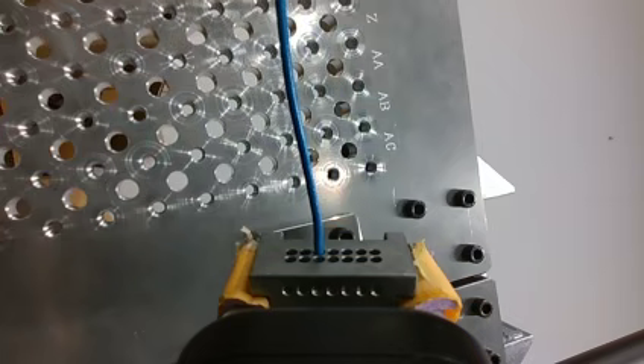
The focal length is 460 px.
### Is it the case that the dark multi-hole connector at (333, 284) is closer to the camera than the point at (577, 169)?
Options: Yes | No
Yes

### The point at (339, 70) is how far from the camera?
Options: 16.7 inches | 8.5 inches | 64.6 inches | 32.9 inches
8.5 inches

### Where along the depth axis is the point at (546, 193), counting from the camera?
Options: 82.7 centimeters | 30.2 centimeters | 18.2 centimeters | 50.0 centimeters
30.2 centimeters

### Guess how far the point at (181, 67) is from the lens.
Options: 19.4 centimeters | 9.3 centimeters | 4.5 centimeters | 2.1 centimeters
19.4 centimeters

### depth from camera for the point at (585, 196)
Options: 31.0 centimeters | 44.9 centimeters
31.0 centimeters

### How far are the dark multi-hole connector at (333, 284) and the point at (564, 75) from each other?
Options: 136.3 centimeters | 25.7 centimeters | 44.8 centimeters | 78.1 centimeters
25.7 centimeters

